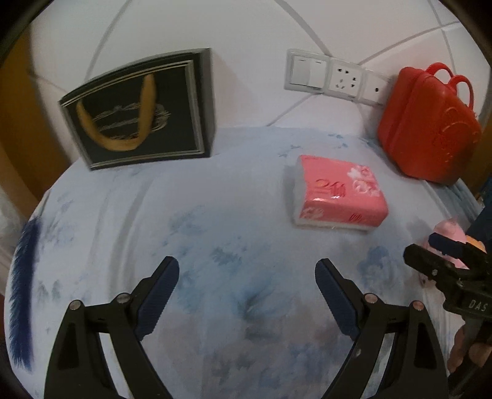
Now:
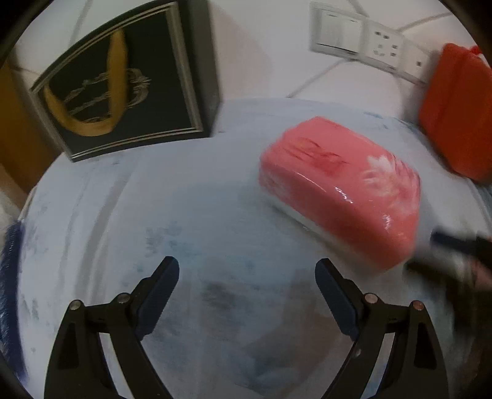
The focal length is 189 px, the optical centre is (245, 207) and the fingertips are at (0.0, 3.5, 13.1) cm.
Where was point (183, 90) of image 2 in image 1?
[193, 124]
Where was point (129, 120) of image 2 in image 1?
[150, 141]
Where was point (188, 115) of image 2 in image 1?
[195, 141]
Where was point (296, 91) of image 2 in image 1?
[274, 121]
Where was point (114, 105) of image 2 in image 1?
[141, 129]
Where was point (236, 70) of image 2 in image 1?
[228, 104]
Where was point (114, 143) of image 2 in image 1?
[133, 157]
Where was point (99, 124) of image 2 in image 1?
[125, 142]
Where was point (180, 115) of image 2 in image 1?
[189, 141]
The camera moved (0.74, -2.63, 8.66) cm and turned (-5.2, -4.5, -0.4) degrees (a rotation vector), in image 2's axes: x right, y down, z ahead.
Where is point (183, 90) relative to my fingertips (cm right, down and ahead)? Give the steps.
Match in image 1: (193, 124)
Lens distortion: too large to triangulate
Depth ~ 15.9 cm
Right of the camera ~ -6.3 cm
Down from the camera ~ -11.9 cm
Offset = (right, down, depth) - fingertips = (-6.3, -11.9, 15.9) - (0.0, 3.5, 13.1) = (-6.3, -15.4, 2.8) cm
Is that point where the fingertips would close? no
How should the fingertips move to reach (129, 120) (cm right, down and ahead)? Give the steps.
Match in image 1: (150, 141)
Lens distortion: too large to triangulate
Depth ~ 17.8 cm
Right of the camera ~ -13.8 cm
Down from the camera ~ -10.5 cm
Offset = (right, down, depth) - fingertips = (-13.8, -10.5, 17.8) - (0.0, 3.5, 13.1) = (-13.8, -14.0, 4.7) cm
Is that point where the fingertips would close? no
